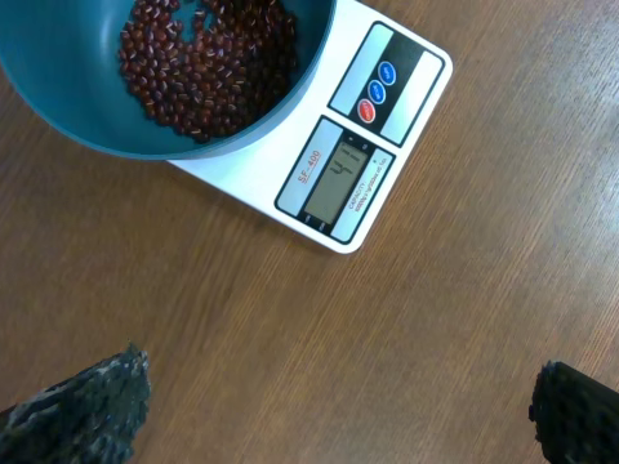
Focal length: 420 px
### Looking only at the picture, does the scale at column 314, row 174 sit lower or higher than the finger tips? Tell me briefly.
The scale at column 314, row 174 is higher in the picture.

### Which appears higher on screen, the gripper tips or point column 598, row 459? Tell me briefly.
In the photo, the gripper tips appear higher than point column 598, row 459.

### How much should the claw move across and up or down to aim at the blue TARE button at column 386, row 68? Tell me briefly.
Just 1.0 inches to the right and 1.9 inches up.

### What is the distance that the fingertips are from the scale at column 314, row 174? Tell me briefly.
About 7.6 inches straight-line.

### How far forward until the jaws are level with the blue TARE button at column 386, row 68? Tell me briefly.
8.9 inches.

